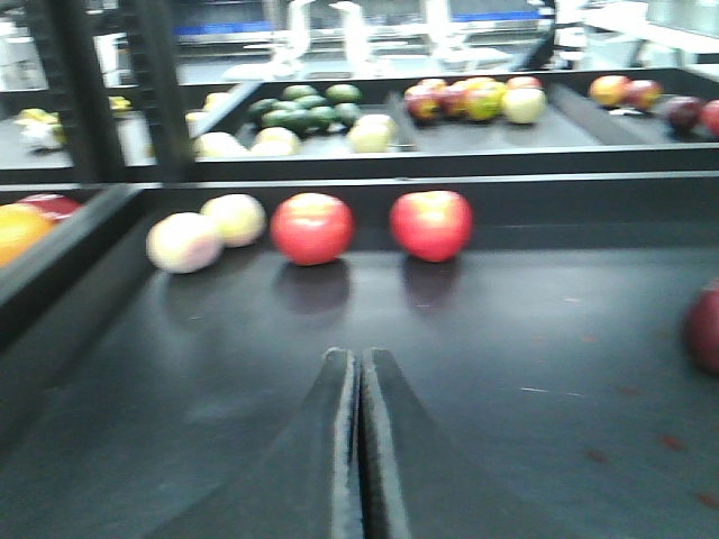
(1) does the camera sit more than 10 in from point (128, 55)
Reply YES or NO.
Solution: YES
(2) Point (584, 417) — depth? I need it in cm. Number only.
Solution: 47.1
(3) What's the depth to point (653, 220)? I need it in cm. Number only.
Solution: 81.1
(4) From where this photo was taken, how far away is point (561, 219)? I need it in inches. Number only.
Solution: 32.3
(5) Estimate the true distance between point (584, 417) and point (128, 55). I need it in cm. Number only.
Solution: 73.0
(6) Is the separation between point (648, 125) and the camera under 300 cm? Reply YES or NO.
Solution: YES
